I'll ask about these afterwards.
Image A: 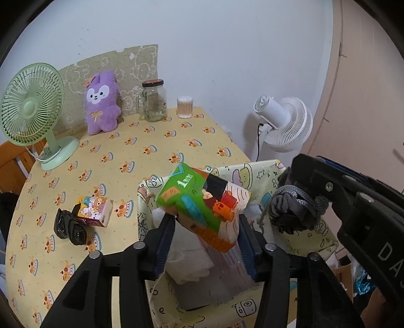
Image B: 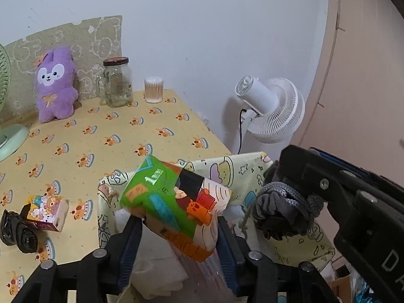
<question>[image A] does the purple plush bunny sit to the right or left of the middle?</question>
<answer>left</answer>
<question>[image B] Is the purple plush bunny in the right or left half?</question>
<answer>left</answer>
